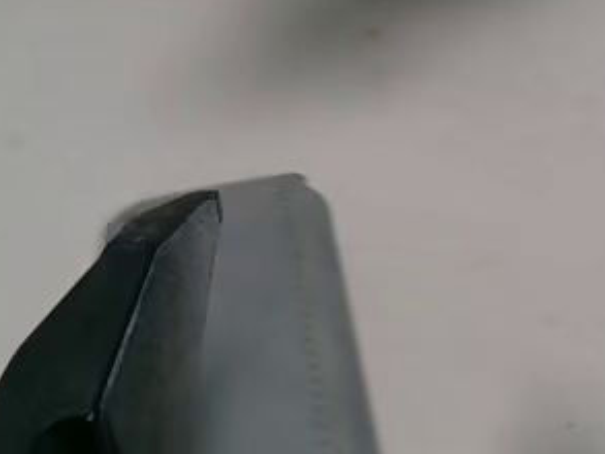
Input: Of point (182, 38) and point (556, 312), which lies nearer to the camera?
Output: point (556, 312)
Input: Camera distance of point (403, 399)? (Unit: centimetres) Digits only.
Output: 18.6
Input: Which one is farther, camera-wise: point (100, 376) or point (162, 100)?
Output: point (162, 100)
Input: Tell me the distance from the viewpoint to point (283, 149). (Unit: centimetres) Digits only.
Output: 25.9
Input: At what distance from the camera does point (69, 106) appear? (Unit: centimetres) Digits only.
Output: 29.7
Input: What's the length of the vector from point (283, 149) to point (403, 399)? (Unit: centimetres) Digits only.
Output: 10.1
Input: Please compute the straight-line distance between point (100, 376) and point (182, 38). (Unit: centimetres) Digits only.
Output: 25.9
